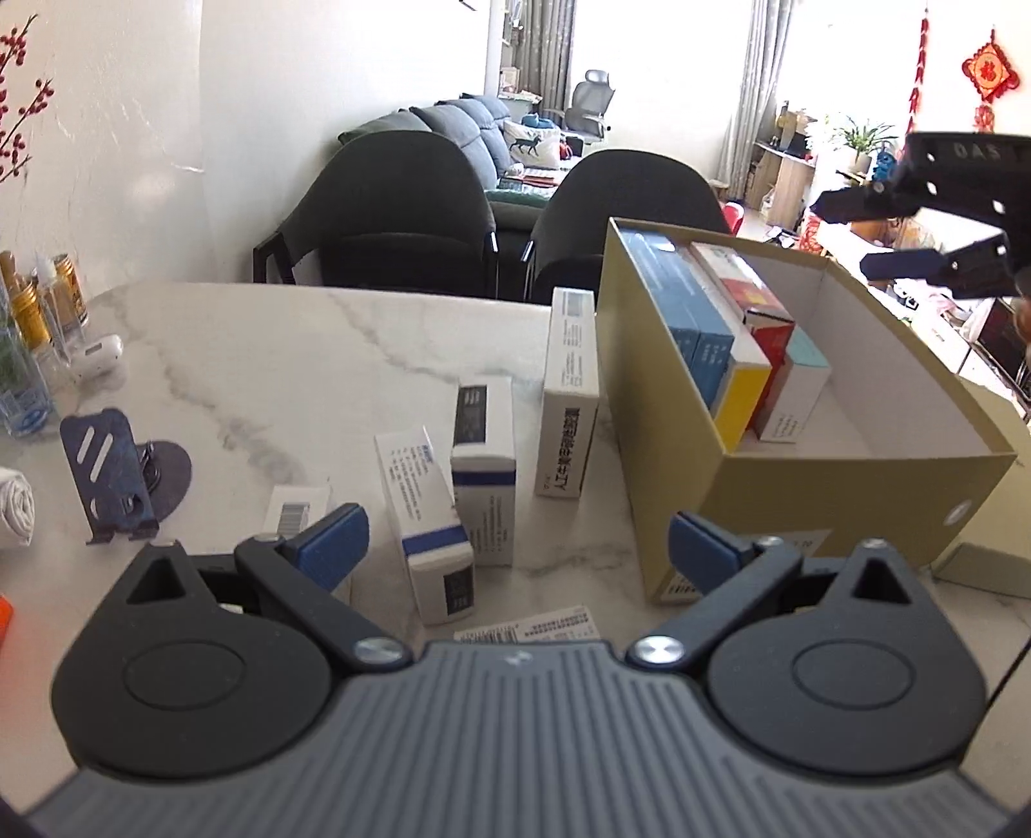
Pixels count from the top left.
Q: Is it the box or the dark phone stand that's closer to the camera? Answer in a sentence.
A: Comparing the box with the dark phone stand, the nearer to the camera is the box.
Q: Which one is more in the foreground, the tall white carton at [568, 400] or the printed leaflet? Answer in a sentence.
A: Of the tall white carton at [568, 400] and the printed leaflet, the shallower in depth is the printed leaflet.
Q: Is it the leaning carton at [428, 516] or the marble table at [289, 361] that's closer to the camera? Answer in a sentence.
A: Of the leaning carton at [428, 516] and the marble table, the lower depth value goes to the leaning carton.
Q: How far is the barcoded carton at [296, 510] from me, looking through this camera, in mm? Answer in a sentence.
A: Measured from the camera, the barcoded carton at [296, 510] is 192 millimeters away.
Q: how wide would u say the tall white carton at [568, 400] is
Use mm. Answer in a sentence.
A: Edge to edge, the tall white carton at [568, 400] spans 29 millimeters.
